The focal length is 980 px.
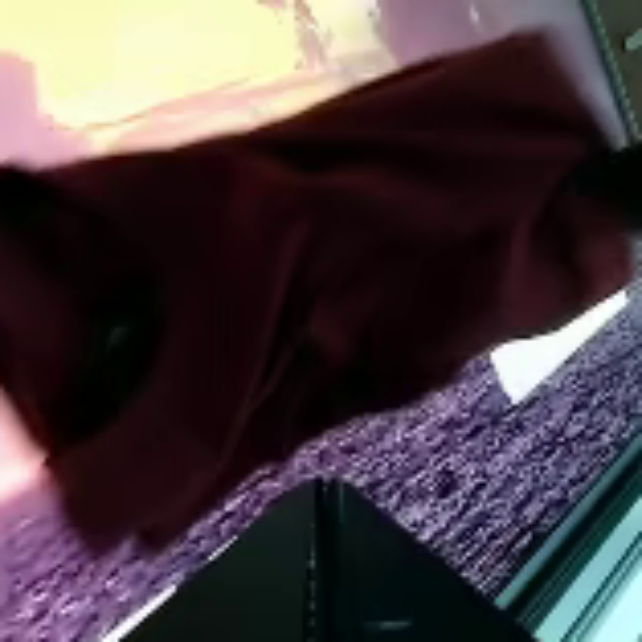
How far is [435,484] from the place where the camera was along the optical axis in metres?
0.67

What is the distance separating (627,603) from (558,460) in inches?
5.31

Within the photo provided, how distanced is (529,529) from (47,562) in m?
0.41

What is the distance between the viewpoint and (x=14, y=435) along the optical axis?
44.3 cm

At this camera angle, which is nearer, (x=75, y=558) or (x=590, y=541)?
(x=75, y=558)

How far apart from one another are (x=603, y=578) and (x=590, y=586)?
22 mm

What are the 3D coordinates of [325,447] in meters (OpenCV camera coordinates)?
(0.002, 0.078, 0.600)

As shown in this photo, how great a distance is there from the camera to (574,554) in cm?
77.4

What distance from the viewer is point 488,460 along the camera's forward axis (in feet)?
2.38

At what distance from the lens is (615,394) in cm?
90.3

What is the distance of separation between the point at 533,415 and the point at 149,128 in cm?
39.7

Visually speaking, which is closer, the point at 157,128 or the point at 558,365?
the point at 157,128

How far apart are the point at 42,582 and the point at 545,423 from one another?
0.48m

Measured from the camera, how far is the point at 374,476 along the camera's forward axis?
0.63 meters

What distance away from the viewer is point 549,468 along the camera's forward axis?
78.3 centimetres

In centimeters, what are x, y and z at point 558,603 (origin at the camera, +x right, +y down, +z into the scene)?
(17.7, 21.1, 73.7)

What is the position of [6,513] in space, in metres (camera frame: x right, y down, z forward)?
(-0.140, 0.086, 0.431)

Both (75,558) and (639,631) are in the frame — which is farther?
(639,631)

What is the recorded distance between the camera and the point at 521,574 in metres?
0.71

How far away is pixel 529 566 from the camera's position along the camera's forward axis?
0.72 meters

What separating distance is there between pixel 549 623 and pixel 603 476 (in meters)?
0.17
